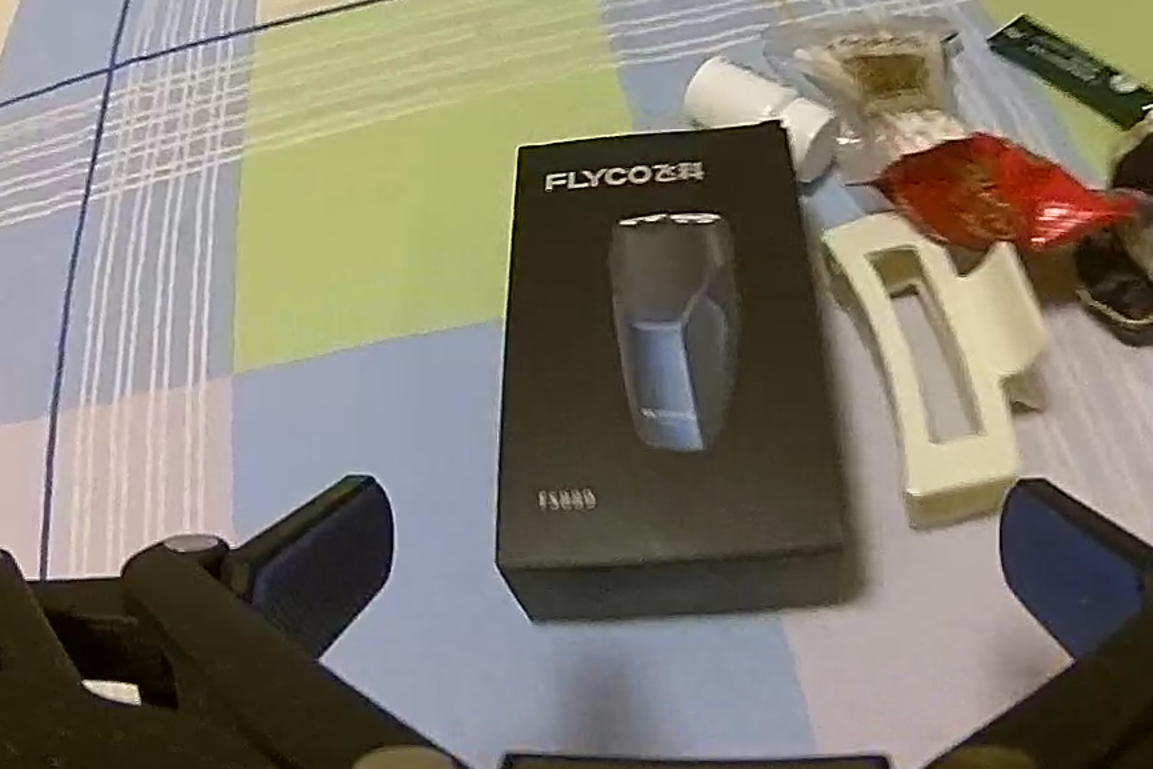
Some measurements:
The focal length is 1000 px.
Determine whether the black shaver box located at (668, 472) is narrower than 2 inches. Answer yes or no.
no
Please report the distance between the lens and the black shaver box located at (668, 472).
The depth is 21.9 centimetres.
